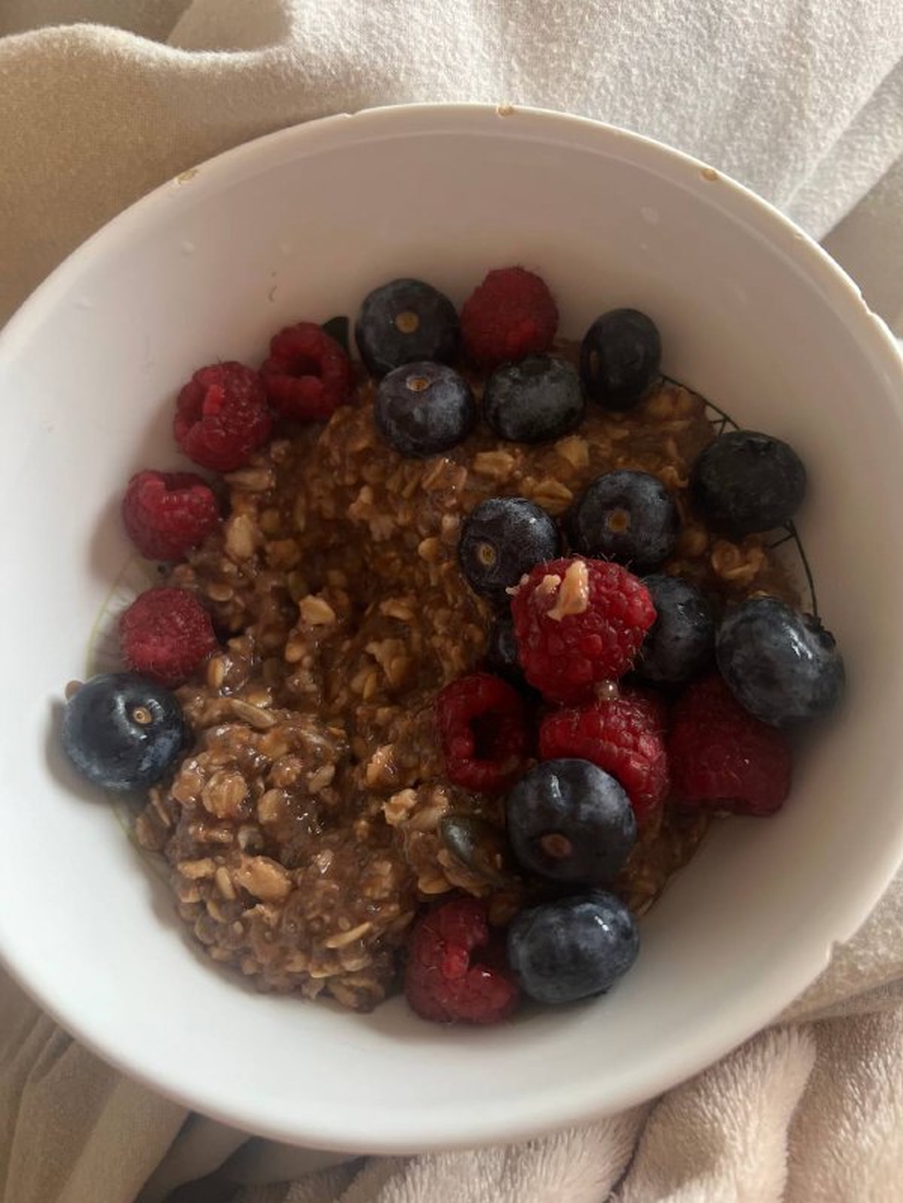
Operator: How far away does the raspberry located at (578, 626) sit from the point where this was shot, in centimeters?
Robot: Somewhere near 21 centimeters.
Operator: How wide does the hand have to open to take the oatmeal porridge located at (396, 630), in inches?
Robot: Maybe 4 inches.
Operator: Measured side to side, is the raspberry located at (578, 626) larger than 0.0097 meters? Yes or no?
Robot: yes
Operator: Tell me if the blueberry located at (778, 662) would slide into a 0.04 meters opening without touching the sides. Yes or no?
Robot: yes
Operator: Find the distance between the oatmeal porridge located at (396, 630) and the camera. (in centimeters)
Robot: About 25 centimeters from the camera.
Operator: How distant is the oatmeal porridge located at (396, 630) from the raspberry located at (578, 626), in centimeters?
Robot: About 4 centimeters apart.
